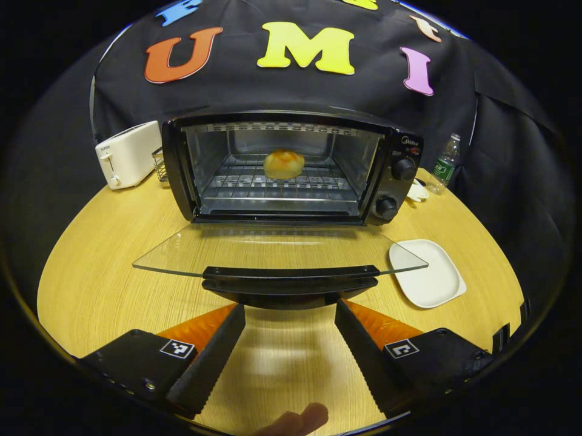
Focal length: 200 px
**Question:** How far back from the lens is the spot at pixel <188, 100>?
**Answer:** 18.3 in

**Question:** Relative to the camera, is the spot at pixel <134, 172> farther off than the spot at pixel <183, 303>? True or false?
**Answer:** true

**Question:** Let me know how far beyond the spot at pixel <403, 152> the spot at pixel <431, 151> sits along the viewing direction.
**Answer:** 16.9 in

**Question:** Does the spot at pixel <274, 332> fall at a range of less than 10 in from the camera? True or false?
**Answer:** true

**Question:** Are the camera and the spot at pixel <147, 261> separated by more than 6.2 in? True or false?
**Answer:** true

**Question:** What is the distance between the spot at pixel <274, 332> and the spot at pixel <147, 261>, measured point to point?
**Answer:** 8.4 in

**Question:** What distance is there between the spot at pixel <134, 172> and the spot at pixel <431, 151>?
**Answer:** 41.2 in

